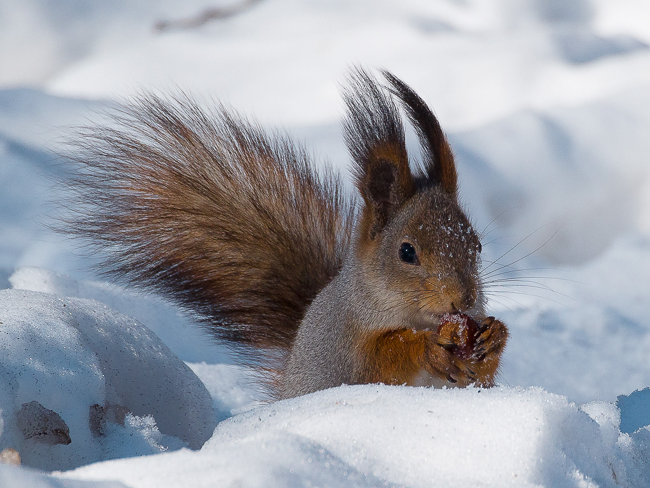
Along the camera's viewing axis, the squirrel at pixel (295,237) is 480 mm out.
